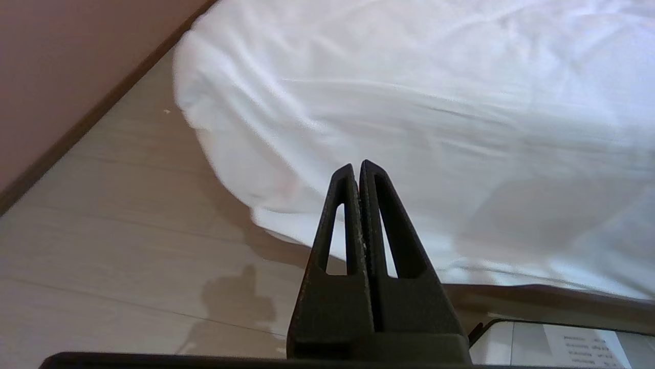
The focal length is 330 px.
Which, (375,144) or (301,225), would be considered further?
(301,225)

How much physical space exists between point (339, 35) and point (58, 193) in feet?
3.221

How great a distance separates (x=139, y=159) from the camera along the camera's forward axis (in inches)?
40.31

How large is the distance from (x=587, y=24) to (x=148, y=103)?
4.092 feet

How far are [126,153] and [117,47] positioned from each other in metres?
0.431

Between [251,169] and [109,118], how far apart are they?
95.0 centimetres

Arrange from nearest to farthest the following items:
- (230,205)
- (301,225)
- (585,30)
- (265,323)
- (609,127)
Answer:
1. (609,127)
2. (585,30)
3. (301,225)
4. (265,323)
5. (230,205)

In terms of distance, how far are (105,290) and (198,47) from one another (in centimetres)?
66.0

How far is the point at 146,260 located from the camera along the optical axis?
2.678ft

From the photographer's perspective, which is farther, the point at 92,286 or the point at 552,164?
the point at 92,286

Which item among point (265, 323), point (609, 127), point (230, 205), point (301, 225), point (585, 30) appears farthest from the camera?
point (230, 205)

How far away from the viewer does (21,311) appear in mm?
735

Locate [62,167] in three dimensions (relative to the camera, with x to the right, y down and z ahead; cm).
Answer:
(-80.3, -6.7, 100.2)

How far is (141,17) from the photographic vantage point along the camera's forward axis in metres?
1.262

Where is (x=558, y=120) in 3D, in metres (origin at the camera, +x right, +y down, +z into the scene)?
(0.224, -0.067, 0.323)

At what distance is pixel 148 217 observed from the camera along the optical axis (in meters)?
0.895

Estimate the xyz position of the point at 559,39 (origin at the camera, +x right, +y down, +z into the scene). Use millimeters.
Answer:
(245, -160, 353)

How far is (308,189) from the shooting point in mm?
438

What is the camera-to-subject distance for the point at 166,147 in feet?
3.463

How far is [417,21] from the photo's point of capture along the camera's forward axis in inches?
14.70

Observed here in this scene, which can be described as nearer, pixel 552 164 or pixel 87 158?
pixel 552 164

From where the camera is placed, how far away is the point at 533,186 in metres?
0.373

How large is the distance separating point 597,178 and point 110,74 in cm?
138.8
